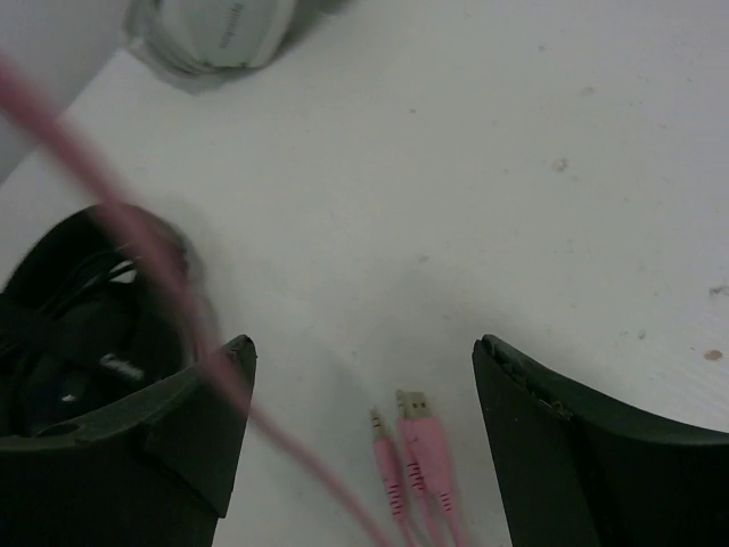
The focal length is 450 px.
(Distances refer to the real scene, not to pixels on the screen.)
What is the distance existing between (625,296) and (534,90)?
126 mm

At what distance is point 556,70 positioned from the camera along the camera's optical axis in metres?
0.24

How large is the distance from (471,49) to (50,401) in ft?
0.97

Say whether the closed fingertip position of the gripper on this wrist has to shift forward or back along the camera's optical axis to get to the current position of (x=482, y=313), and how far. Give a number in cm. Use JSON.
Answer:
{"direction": "forward", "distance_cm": 6.2}

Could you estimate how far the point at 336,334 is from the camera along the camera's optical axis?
23.8 cm

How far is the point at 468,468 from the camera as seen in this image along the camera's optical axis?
189mm

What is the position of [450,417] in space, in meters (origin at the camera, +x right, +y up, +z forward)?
(0.036, -0.063, 0.200)

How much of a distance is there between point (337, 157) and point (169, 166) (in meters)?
0.15

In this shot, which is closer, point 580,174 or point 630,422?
point 630,422

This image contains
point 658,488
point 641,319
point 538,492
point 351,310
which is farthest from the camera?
point 351,310

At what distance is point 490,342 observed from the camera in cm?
13.4

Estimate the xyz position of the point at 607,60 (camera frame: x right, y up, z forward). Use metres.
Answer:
(0.126, 0.114, 0.234)

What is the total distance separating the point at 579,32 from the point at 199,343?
284 mm

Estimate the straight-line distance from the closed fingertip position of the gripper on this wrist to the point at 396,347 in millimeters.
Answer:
76

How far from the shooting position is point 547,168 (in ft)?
0.74

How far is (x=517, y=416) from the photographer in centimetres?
10.6

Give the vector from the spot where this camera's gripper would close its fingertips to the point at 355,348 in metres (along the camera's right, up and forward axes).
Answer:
(-0.005, -0.013, 0.082)

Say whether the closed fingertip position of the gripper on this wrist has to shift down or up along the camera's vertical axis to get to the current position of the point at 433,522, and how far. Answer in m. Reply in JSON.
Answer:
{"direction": "down", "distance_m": 0.080}

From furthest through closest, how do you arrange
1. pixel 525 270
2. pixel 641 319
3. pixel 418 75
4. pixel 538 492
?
pixel 418 75 → pixel 525 270 → pixel 641 319 → pixel 538 492

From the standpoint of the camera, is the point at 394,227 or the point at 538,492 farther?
the point at 394,227

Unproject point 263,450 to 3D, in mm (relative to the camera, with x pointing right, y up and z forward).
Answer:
(-55, -89, 229)

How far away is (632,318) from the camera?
0.19 m

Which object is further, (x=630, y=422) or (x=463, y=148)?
(x=463, y=148)

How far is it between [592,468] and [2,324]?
0.22m

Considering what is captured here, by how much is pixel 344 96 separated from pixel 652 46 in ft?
0.59

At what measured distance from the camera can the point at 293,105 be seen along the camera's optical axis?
319mm

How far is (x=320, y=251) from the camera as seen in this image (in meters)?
0.26
